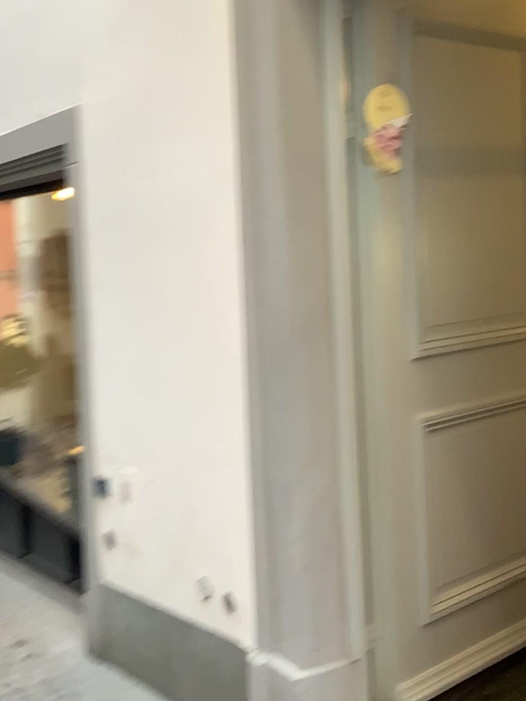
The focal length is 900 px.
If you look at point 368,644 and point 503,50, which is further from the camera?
point 503,50

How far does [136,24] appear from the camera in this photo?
3.05 metres

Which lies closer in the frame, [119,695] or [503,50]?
[503,50]

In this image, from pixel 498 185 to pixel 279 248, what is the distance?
37.7 inches

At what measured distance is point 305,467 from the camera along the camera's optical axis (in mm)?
2658

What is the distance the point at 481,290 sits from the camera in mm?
3035

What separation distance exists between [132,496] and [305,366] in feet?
3.92

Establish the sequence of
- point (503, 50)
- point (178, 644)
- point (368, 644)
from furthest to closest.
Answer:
1. point (178, 644)
2. point (503, 50)
3. point (368, 644)

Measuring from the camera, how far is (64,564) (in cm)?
496

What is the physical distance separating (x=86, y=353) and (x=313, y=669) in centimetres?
161

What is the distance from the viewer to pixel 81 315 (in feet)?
12.0

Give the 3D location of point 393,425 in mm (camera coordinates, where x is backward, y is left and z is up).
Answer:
(-2791, -396, -225)

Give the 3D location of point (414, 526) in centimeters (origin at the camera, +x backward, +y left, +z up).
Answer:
(-286, -47, -54)

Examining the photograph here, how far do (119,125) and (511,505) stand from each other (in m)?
1.94

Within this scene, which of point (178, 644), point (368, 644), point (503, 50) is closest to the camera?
point (368, 644)

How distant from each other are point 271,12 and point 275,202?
0.54 metres

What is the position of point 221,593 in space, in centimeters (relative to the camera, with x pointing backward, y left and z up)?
(-301, 14, -79)

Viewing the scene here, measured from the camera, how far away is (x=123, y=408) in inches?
137

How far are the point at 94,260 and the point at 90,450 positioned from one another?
2.72 feet

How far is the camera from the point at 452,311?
2.94 meters

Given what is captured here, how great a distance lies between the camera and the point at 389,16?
2.67m

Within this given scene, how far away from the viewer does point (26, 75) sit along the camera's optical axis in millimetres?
4033
